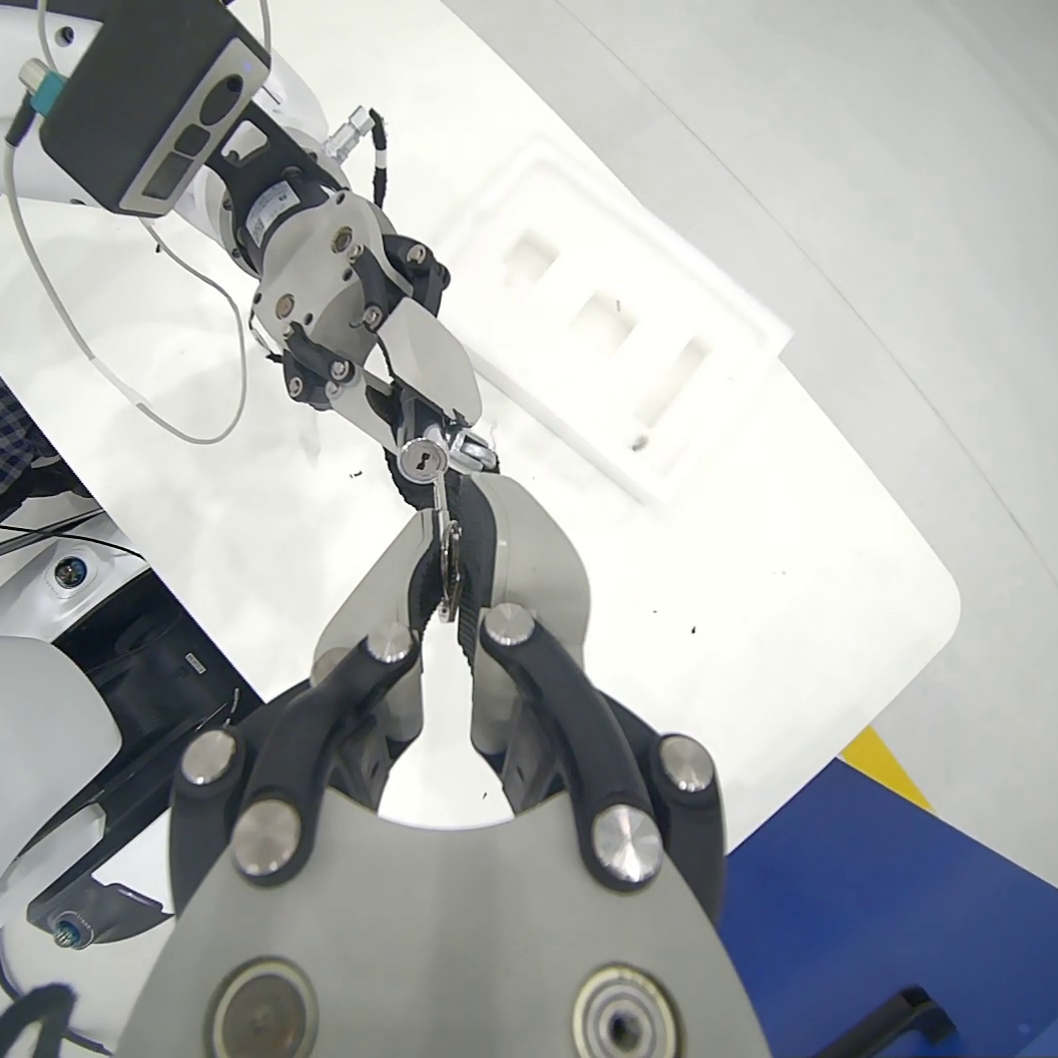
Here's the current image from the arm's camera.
1. will need to grip the white foam tray, how wide is it
A rough figure will do. Answer in a sentence.
The span of the white foam tray from edge to edge is 22 centimetres.
2. Guess the length of the white foam tray. A rough figure will do. Answer in a sentence.
In the real world, the longest dimension of the white foam tray is about 32 centimetres.
3. If you measured straight from the key at [445, 542] to the keyhole at [423, 459] with a ruler, what would you get? A rough figure will do. Answer in a sentence.
The distance from the key to the keyhole is 7 centimetres.
4. Tell me the distance from the viewpoint to the key. A rough figure will do. Tell me briefly.
The key is at a depth of 12 centimetres.
5. For my depth test, please say which of the keyhole and the white foam tray is the farther object. Answer in a sentence.
Between the keyhole and the white foam tray, the object deeper in the scene is the white foam tray.
